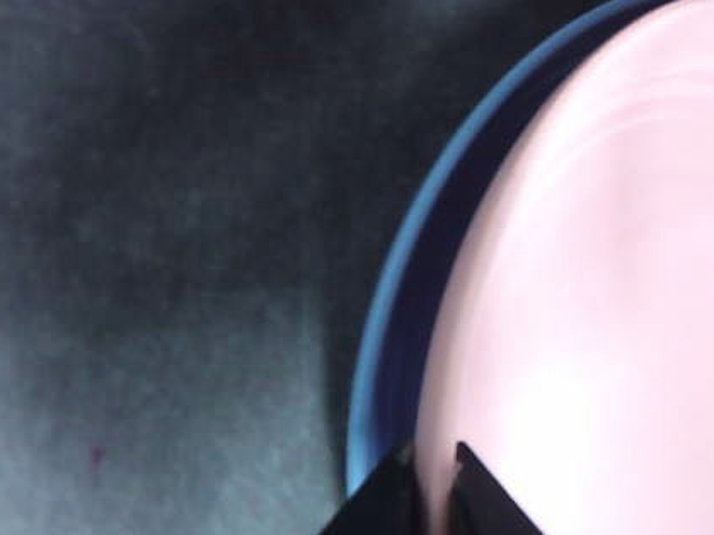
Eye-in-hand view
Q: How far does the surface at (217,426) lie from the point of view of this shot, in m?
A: I'd say 0.155 m.
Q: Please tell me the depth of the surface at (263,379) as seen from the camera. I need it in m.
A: It's about 0.159 m away.
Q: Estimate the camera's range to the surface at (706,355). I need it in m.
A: 0.193 m, roughly.
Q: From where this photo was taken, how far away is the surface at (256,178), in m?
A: Approximately 0.156 m.
